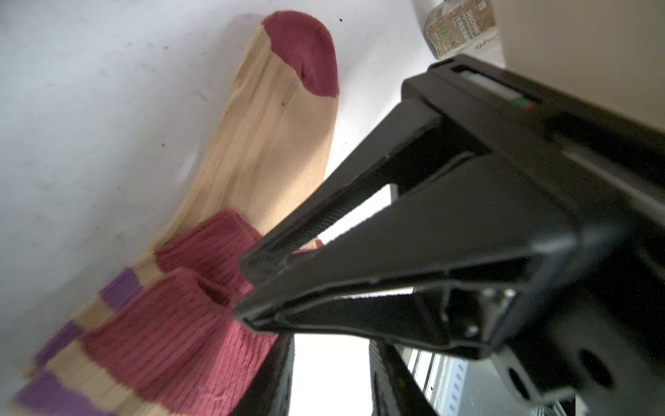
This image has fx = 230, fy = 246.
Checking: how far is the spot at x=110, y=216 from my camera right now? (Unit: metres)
Approximately 0.105 metres.
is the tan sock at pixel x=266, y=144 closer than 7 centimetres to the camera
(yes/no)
No.
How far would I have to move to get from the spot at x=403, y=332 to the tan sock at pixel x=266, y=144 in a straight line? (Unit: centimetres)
Approximately 12.9 centimetres.
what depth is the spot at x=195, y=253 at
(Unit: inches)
Approximately 4.3 inches.
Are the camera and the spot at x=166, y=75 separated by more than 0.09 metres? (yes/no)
Yes.
